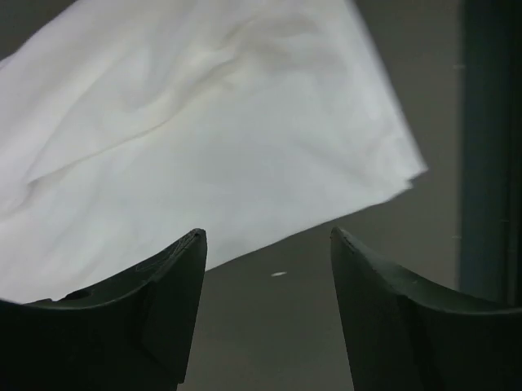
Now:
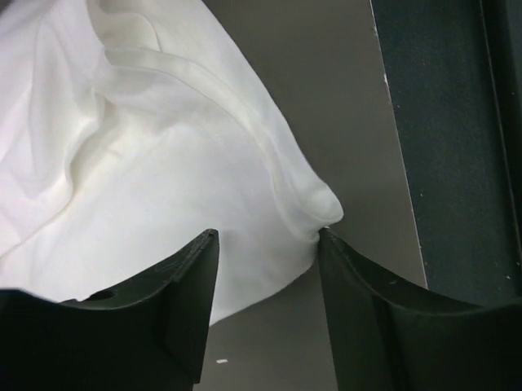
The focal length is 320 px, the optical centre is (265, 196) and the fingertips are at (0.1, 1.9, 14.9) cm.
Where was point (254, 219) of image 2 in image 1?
[348, 159]
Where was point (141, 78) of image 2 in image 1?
[295, 23]
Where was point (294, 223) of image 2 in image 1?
[383, 168]
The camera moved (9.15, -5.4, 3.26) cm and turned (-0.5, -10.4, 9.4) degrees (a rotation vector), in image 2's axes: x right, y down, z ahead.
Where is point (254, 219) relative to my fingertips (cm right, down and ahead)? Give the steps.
Same point in image 1: (348, 159)
Lens distortion: small
With the camera's turn undone = (348, 159) rotated by (0.5, 10.4, -9.4) degrees = (406, 135)
Disparity in x = 406 - 254 = 152 px
Pixels from centre = 406 - 265 = 141 px
Depth = (focal length * move right - pixels from centre * move ahead) / disparity = (320 * 9.15 - 141 * 3.26) / 152 = (2928 - 459.66) / 152 = 2468.34 / 152 = 16.2 cm
Right of the camera = (x - centre x) * depth / focal length = (254 - 265) * 16.2 / 320 = -0.6 cm
Down from the camera = (y - centre y) * depth / focal length = (219 - 196) * 16.2 / 320 = 1.2 cm
Offset = (right, down, depth) - fingertips = (-0.6, 1.2, 16.2) - (0.1, 1.9, 14.9) = (-0.7, -0.7, 1.3) cm
Between the fingers? maybe
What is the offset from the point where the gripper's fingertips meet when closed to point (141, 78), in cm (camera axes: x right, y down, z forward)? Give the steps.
Same point in image 1: (295, 23)
Lens distortion: small
With the camera's turn undone = (295, 23) rotated by (0.5, 10.4, -9.4) degrees = (325, 7)
Disparity in x = 325 - 141 = 184 px
Pixels from centre = 325 - 265 = 60 px
Depth = (focal length * move right - pixels from centre * move ahead) / disparity = (320 * 9.15 - 60 * 3.26) / 184 = (2928 - 195.6) / 184 = 2732.4 / 184 = 14.8 cm
Right of the camera = (x - centre x) * depth / focal length = (141 - 265) * 14.8 / 320 = -5.7 cm
Down from the camera = (y - centre y) * depth / focal length = (78 - 196) * 14.8 / 320 = -5.5 cm
Offset = (right, down, depth) - fingertips = (-5.7, -5.5, 14.8) - (0.1, 1.9, 14.9) = (-5.8, -7.4, -0.1) cm
Between the fingers? no
